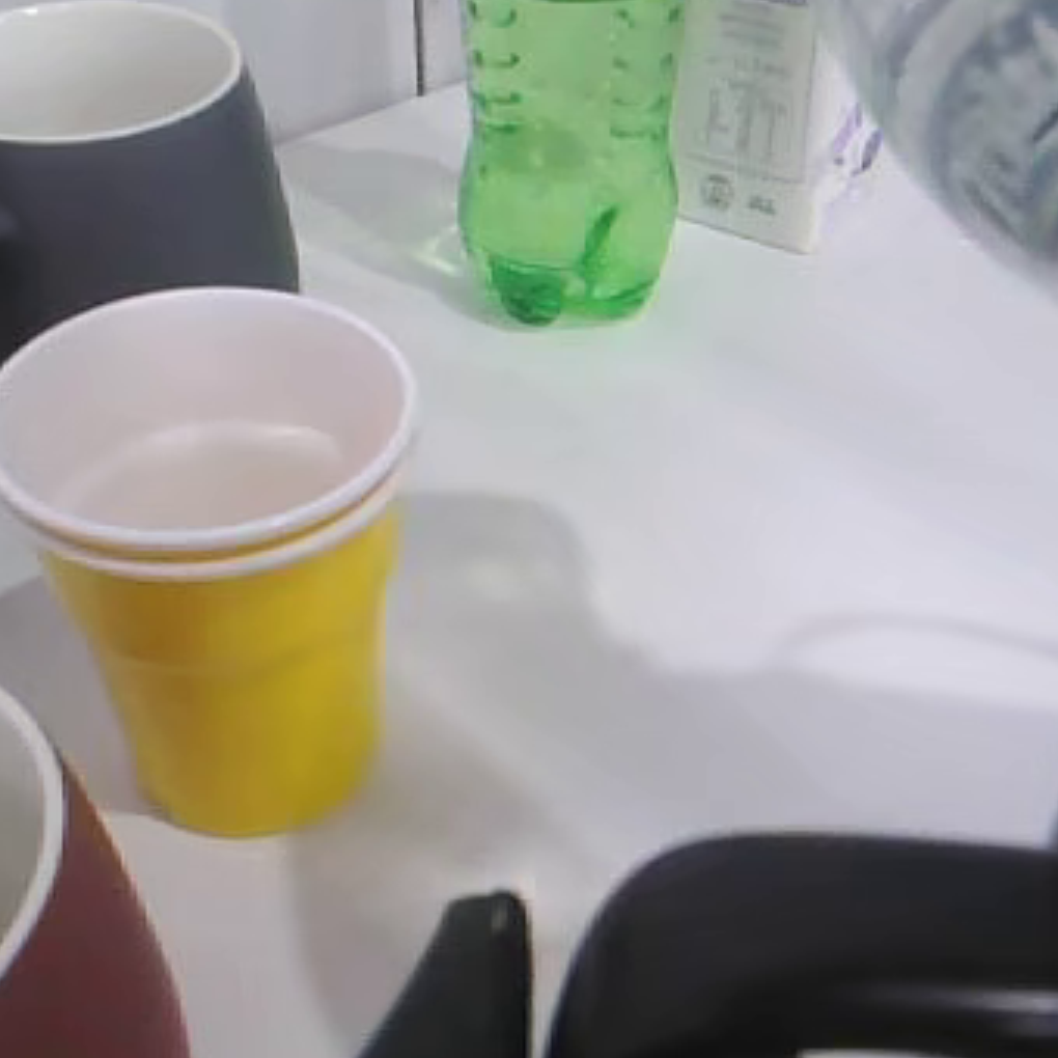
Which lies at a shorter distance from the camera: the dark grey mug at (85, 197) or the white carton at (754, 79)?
It's the dark grey mug.

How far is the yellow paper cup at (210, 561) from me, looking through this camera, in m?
It's 0.235 meters away.

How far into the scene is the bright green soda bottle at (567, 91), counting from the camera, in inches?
I'd say 15.7 inches.

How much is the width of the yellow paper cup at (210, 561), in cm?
Close to 5.8 centimeters.

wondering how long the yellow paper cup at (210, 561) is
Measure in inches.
I'd say 3.9 inches.

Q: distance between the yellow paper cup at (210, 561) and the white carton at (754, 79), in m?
About 0.276 meters.

